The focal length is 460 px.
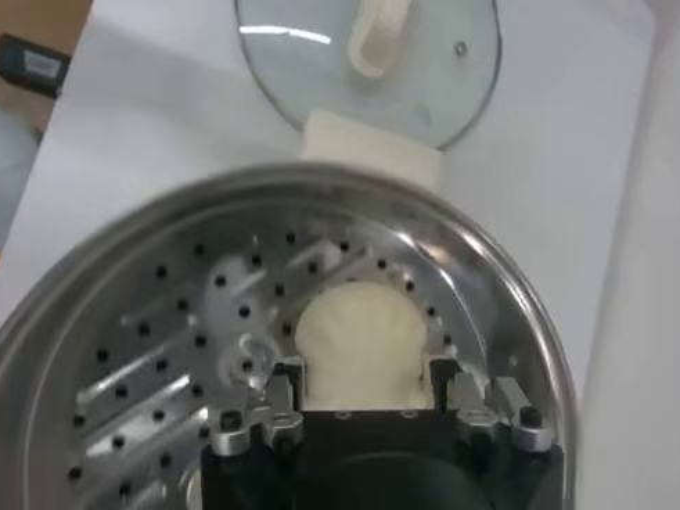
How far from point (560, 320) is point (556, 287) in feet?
0.12

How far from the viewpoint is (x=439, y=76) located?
1.612 ft

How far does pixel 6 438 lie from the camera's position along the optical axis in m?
0.20

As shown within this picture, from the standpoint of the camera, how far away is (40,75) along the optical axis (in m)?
0.98

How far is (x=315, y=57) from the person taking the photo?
1.493 ft

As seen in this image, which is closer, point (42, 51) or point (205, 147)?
point (205, 147)

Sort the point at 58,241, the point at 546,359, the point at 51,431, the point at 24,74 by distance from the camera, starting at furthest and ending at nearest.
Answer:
1. the point at 24,74
2. the point at 58,241
3. the point at 546,359
4. the point at 51,431

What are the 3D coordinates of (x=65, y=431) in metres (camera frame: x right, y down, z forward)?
(-0.143, 0.092, 0.235)

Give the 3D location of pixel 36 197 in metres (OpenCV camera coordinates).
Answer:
(-0.258, -0.049, 0.388)

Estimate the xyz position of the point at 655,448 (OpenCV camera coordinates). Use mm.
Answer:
(319, 195, 449)

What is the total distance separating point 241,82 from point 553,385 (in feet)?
1.21

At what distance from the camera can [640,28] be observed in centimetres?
57.0

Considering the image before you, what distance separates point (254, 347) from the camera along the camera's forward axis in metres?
0.27

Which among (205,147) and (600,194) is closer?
(205,147)

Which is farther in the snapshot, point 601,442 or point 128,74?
point 601,442

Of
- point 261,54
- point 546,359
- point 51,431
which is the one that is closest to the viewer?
point 51,431

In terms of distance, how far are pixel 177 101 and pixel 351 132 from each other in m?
0.25

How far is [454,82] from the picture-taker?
0.50 meters

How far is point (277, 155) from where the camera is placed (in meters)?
0.44

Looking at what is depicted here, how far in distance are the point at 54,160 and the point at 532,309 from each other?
39.8 centimetres

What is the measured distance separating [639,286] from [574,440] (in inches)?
12.91

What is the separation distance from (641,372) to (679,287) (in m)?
0.10

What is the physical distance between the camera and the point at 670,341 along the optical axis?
0.46 meters
